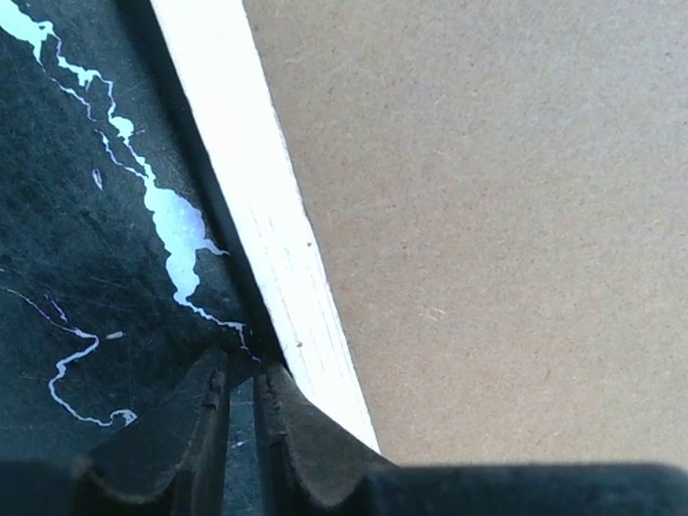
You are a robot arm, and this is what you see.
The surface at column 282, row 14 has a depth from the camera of 0.12 metres.
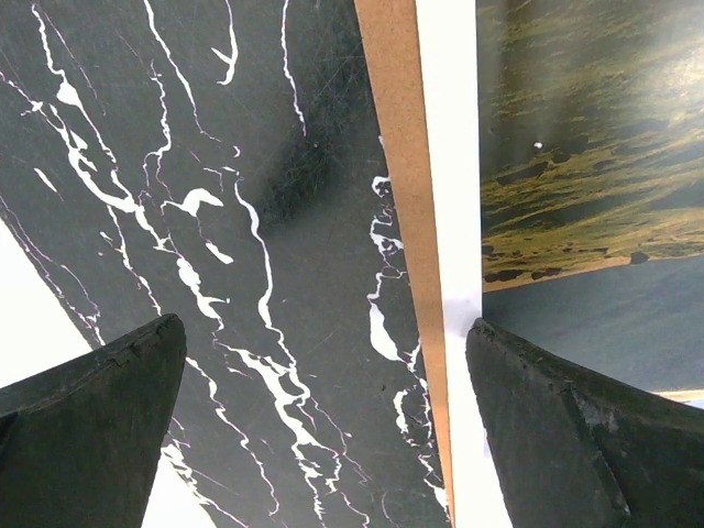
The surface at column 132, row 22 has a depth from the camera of 0.12 metres.
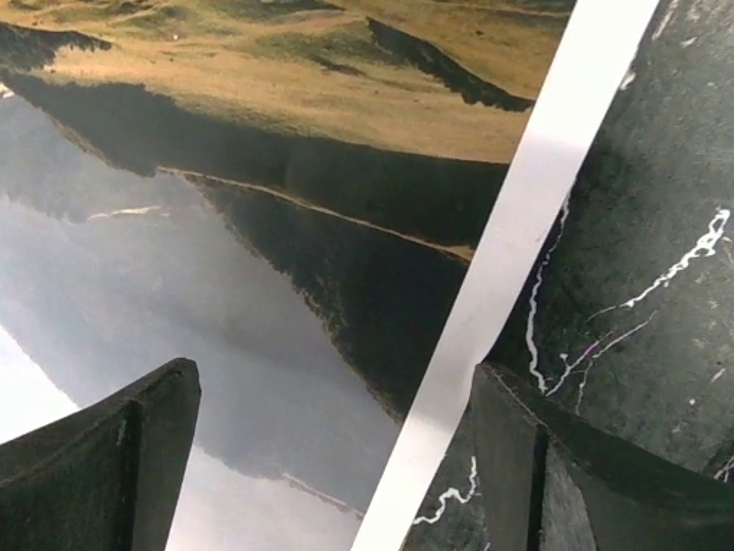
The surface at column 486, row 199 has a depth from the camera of 0.13 metres.
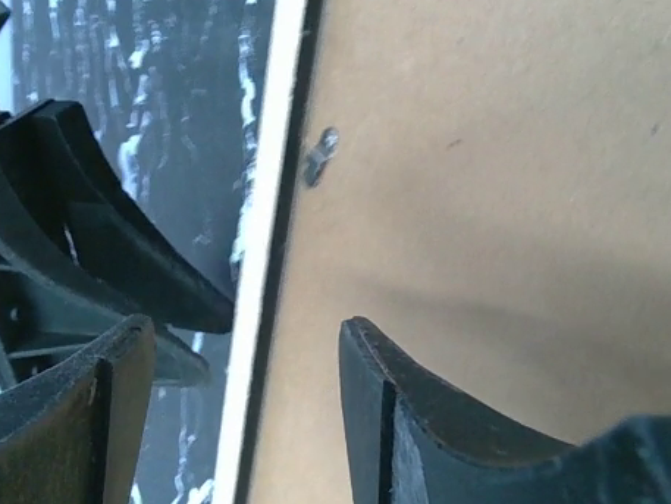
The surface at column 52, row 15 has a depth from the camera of 0.44 metres.
